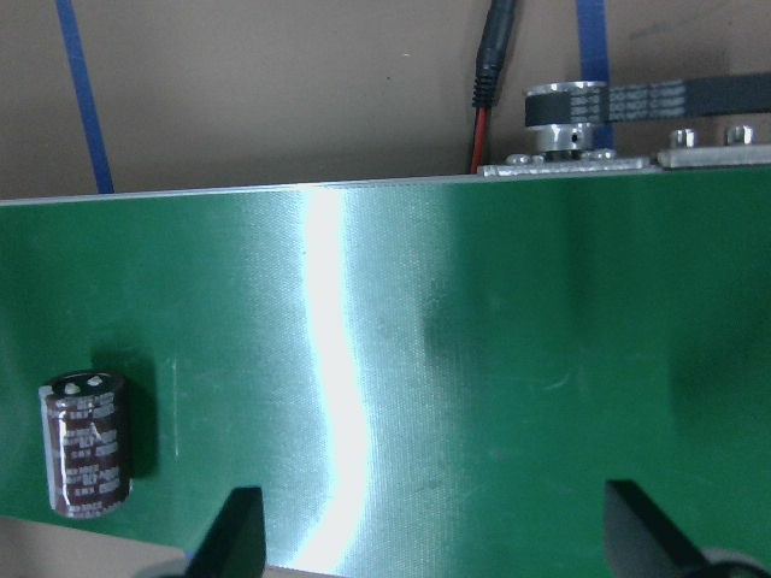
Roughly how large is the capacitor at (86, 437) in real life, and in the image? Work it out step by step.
Physical size ~ 5.9 cm
Opposite edges: (80, 371), (95, 516)
Size in pixels = sqrt((95 - 80)**2 + (516 - 371)**2) = 146 px
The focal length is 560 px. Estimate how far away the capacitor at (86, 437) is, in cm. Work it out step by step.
Depth = focal length * physical size / size in pixels = 560 * 5.9 / 146 = 22.6 cm
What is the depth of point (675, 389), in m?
0.167
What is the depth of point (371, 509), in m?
0.206
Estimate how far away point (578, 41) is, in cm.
21.4
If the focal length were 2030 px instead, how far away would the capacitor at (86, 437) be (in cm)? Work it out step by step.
Depth = focal length * physical size / size in pixels = 2030 * 5.9 / 146 = 82.0 cm
